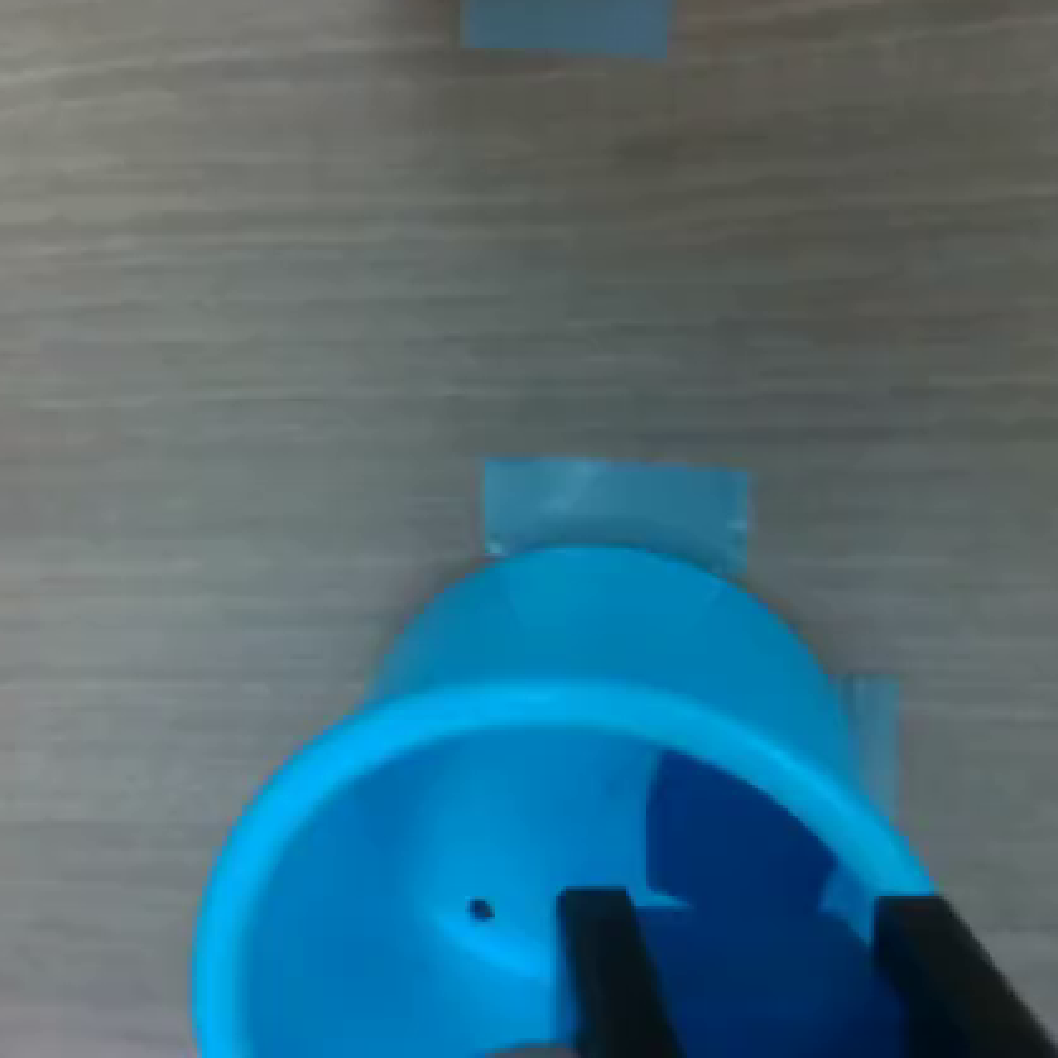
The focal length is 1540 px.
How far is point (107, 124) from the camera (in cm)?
25.2
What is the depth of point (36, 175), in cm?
25.6
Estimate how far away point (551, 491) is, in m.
0.257
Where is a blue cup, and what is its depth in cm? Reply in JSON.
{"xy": [592, 715], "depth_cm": 18.8}
